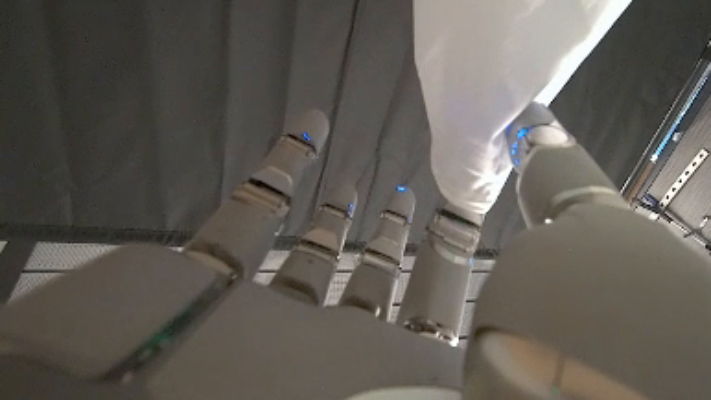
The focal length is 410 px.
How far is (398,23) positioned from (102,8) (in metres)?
0.387

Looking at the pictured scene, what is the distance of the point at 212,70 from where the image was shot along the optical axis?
2.087ft

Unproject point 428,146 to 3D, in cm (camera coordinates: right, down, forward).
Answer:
(14.3, -9.3, 77.4)

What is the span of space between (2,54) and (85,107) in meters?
0.092

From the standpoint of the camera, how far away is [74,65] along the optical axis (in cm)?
60.2

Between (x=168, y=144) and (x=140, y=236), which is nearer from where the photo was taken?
(x=168, y=144)

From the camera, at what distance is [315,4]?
614 mm

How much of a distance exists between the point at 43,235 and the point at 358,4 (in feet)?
1.899

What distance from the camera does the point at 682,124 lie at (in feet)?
5.955

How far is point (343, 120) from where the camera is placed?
713mm

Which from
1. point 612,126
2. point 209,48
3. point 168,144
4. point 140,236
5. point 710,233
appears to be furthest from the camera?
point 710,233

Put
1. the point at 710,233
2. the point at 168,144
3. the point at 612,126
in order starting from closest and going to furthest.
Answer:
the point at 168,144 → the point at 612,126 → the point at 710,233

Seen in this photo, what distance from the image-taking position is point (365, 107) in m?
0.711

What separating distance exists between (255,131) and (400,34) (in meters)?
0.273

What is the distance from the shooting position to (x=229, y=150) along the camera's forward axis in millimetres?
703

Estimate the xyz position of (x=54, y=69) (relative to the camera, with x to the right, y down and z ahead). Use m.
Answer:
(-0.374, -0.153, 0.600)

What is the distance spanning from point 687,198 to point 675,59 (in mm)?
1377

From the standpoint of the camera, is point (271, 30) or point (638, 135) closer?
point (271, 30)

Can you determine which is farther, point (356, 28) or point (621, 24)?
point (621, 24)

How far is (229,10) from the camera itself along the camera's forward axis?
599mm

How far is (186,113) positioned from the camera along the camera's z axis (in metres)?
0.661

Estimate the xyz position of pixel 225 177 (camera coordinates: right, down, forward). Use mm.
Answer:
(-206, -32, 726)

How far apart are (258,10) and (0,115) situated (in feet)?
1.152
